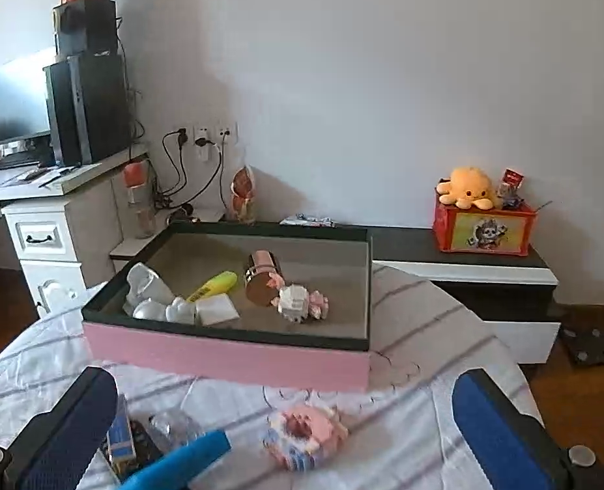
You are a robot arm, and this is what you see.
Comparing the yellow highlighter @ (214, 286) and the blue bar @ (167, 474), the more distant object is the yellow highlighter.
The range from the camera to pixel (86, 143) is one thousand one hundred forty-five millimetres.
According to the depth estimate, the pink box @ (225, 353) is three hundred thirty-five millimetres from the camera.
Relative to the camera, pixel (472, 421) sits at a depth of ninety-three millimetres.
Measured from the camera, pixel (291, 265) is five hundred thirty-nine millimetres away.
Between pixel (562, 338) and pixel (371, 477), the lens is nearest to pixel (371, 477).
